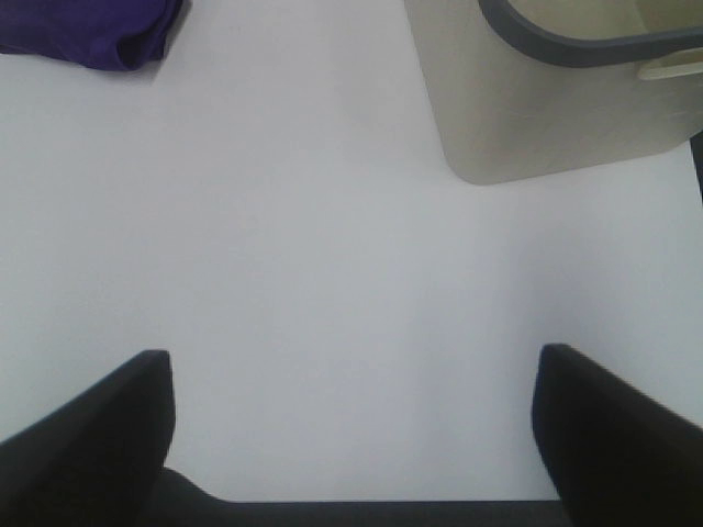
The estimated depth of the point at <246, 432> from the camera is 41 centimeters.
The distance separating the point at <246, 432> and the point at <676, 228> is roughly 40 centimeters.
From the camera's viewpoint, the closer of the point at <62, 68> and the point at <512, 497> is the point at <512, 497>.
The camera's distance to the point at <676, 228> comes out to 48 centimeters.
The straight-line distance between the point at <512, 497> and the point at <430, 33> is 36 centimeters.
Seen from the camera, the point at <646, 288> lies at a depth of 46 centimeters.
